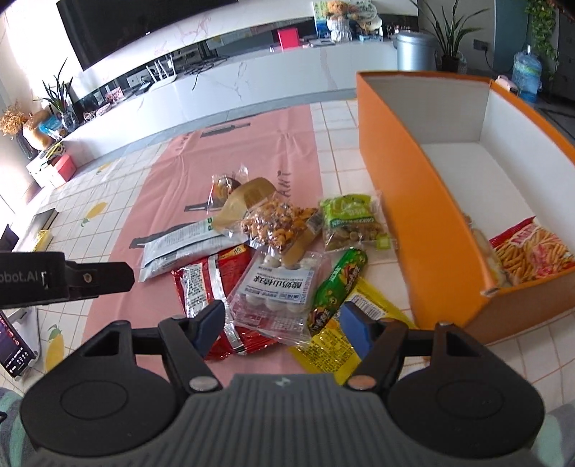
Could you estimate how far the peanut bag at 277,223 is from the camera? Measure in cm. about 25.7 cm
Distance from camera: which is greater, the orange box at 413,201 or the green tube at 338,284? the green tube
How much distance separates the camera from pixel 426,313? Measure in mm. about 174 mm
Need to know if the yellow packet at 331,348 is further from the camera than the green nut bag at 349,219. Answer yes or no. no
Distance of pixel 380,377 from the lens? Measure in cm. about 5.9 cm
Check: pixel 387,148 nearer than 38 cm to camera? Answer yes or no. yes
